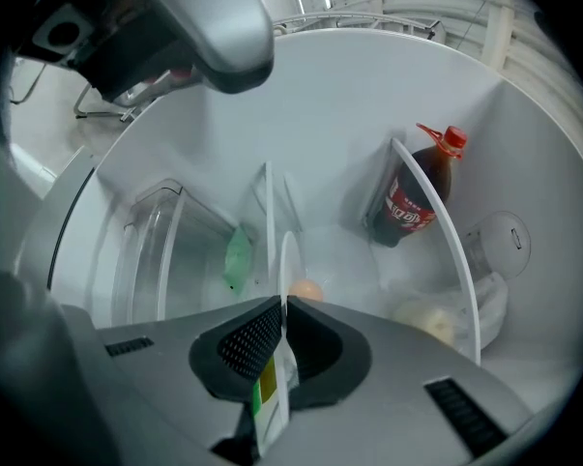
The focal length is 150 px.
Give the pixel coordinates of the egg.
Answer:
(306, 290)

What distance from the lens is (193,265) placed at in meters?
0.378

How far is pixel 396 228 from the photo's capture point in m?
0.262

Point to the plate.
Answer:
(287, 257)

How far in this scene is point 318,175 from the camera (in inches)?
9.57

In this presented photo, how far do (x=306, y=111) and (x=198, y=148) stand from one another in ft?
0.497

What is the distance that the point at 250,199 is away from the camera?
0.932 feet

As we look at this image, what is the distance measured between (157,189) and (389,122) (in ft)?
1.237

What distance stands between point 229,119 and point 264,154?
0.068m

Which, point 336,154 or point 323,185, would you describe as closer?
point 336,154

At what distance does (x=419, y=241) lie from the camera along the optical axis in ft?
1.126

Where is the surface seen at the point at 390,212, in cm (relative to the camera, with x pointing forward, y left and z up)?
(25.5, -19.2, 3.9)

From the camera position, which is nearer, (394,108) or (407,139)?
(394,108)

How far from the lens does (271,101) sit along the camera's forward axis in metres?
0.127

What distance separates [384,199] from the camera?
27.6cm

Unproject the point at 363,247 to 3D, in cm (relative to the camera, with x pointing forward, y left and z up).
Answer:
(39.3, -20.3, -4.3)

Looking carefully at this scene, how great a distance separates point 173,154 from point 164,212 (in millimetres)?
90

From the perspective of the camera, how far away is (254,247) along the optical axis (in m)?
0.451

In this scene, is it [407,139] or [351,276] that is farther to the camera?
[351,276]
